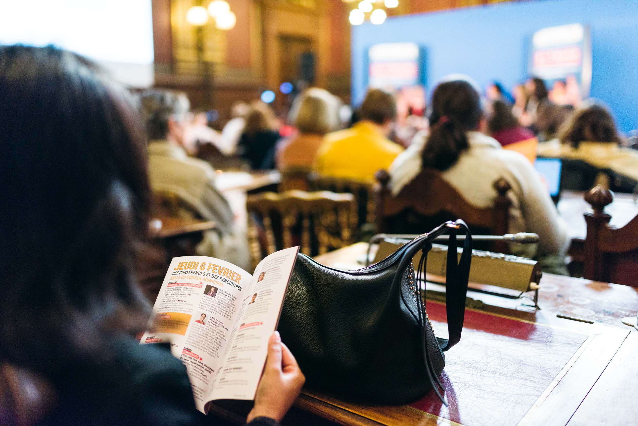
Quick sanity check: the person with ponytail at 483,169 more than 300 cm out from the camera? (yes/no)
no
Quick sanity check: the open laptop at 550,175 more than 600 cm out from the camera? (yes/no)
no
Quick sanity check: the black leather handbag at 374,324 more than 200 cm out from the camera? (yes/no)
no
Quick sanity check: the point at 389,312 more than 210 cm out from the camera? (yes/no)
no
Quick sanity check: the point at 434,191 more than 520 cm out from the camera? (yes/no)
no
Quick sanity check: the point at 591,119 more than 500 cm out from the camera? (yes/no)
no
